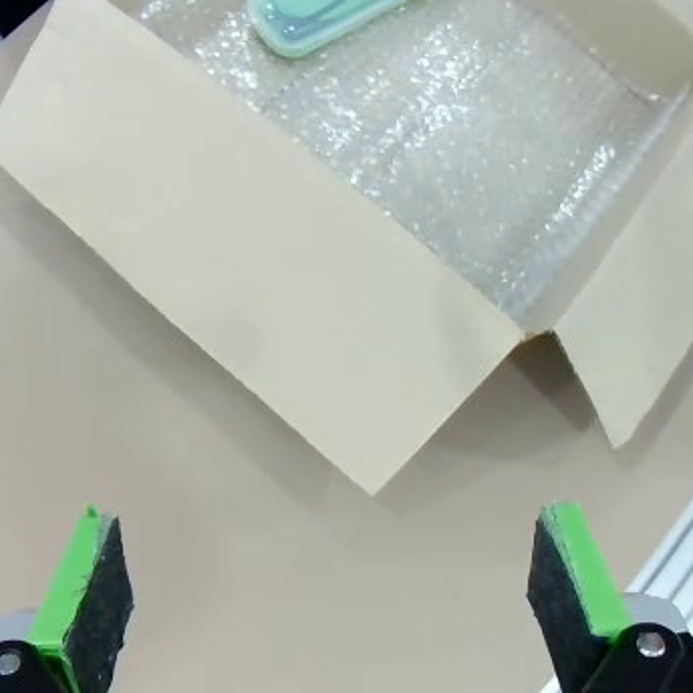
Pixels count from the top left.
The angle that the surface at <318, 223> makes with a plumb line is 58°.
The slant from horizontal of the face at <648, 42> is 84°.
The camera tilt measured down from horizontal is 79°.
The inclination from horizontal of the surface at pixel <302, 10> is 7°.
